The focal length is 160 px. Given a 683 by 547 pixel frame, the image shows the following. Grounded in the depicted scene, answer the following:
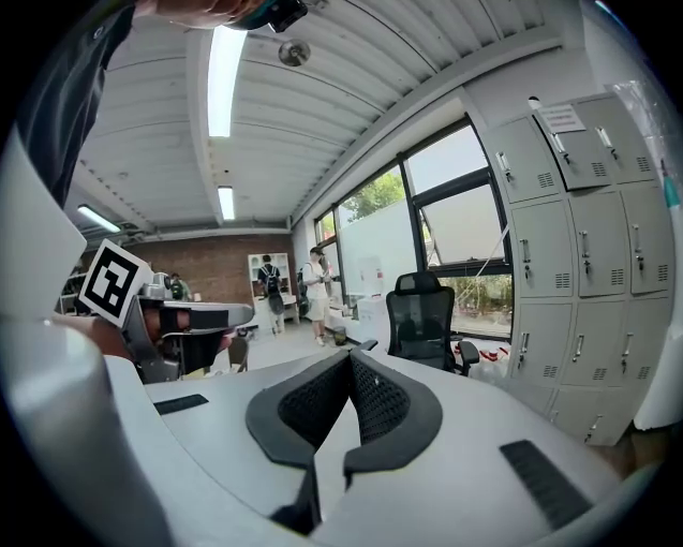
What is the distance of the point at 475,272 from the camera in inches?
46.72

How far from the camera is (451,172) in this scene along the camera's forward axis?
1254 millimetres

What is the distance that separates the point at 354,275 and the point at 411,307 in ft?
5.572

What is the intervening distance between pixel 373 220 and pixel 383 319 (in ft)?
4.615

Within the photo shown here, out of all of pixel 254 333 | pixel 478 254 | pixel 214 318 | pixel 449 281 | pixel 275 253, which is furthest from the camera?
pixel 275 253

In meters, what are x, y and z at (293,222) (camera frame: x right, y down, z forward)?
(-1.287, -1.351, 4.110)

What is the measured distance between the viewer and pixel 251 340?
2994 millimetres

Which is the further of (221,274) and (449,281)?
(221,274)

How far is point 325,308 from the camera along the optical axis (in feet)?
9.259

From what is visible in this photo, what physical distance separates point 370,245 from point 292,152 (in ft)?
5.651

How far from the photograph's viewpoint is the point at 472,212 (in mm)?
1230

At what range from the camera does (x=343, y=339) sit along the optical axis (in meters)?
2.541

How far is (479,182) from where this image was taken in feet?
3.435

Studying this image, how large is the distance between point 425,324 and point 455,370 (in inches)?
14.71

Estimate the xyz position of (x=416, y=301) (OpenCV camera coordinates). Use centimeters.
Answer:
(55.9, 21.4, 112.8)

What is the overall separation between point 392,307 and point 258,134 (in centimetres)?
230.9

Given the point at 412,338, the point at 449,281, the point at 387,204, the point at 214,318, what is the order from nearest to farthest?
the point at 214,318, the point at 412,338, the point at 449,281, the point at 387,204

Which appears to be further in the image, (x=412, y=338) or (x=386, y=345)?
(x=386, y=345)

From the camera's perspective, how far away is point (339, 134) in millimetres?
1642

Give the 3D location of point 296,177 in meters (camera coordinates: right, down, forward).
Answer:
(-0.768, -1.614, 2.448)

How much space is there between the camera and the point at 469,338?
4.133ft

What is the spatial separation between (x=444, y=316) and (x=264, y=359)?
2.486 metres

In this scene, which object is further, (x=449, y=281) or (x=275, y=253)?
(x=275, y=253)
